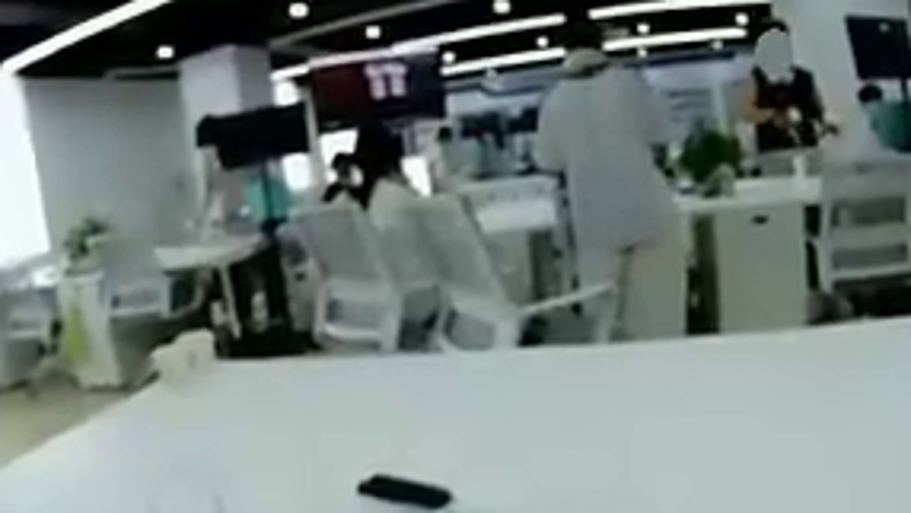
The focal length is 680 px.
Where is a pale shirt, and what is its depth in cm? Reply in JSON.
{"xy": [606, 129], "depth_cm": 224.1}
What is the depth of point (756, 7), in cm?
483.2
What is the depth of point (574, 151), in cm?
229.6
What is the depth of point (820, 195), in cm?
249.7
